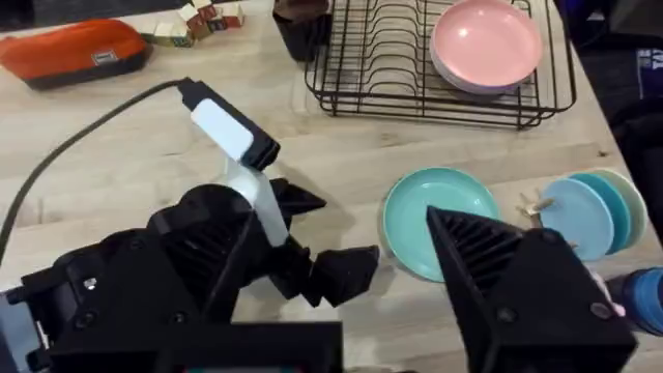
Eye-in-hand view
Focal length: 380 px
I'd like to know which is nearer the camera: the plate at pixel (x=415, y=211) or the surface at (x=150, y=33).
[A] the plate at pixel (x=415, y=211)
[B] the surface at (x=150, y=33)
A
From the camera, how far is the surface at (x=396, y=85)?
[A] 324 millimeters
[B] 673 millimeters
B
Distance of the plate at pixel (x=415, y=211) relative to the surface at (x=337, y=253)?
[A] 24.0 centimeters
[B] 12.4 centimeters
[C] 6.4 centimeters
A
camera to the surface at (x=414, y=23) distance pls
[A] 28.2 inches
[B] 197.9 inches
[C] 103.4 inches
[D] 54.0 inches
A
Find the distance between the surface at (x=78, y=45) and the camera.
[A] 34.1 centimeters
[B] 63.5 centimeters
B
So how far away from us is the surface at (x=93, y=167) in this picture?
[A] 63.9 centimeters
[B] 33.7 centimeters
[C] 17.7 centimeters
A
